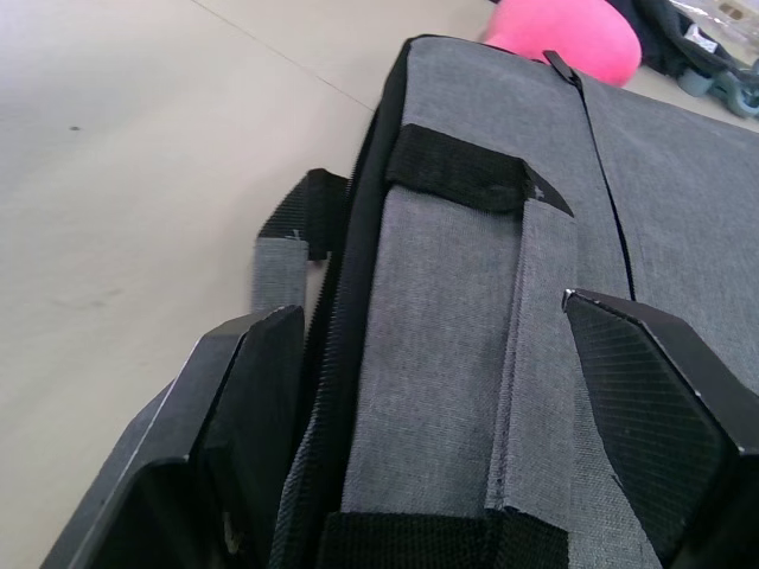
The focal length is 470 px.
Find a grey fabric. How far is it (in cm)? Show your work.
Pixel: (446, 255)
Endpoints: (365, 348), (501, 367)
Size in pixels = sqrt((501 - 365)^2 + (367 - 348)^2) = 137 px
True size ≈ 3.5 cm
Depth = focal length * true size / size in pixels = 470 * 3.5 / 137 = 12.0 cm
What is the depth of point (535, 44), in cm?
25.9
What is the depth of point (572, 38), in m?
0.263
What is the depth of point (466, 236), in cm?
13.8
